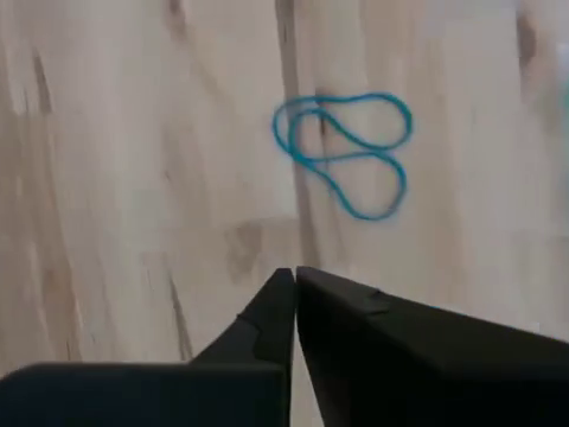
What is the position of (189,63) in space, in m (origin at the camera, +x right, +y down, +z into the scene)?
(-0.048, -0.075, 0.189)

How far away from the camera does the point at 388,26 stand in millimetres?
205

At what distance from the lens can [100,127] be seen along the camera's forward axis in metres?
0.184

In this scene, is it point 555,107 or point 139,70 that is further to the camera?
point 555,107

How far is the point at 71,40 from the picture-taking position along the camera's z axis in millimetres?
179

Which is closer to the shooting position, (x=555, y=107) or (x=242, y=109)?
(x=242, y=109)

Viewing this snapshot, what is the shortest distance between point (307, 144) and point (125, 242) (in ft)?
0.349

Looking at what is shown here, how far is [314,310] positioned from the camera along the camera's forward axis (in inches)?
3.05

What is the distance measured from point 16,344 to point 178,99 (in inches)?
5.85

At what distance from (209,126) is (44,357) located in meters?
0.145

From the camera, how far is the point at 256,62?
0.195 meters

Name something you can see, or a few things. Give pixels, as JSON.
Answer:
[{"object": "teal rubber band", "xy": [341, 145]}]

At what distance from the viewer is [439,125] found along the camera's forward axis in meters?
0.214

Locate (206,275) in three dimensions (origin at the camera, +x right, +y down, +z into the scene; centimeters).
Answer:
(-4.1, 3.2, 19.7)

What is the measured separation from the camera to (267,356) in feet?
0.197

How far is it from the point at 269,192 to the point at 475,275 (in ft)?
0.414

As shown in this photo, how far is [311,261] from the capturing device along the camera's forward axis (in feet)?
0.678
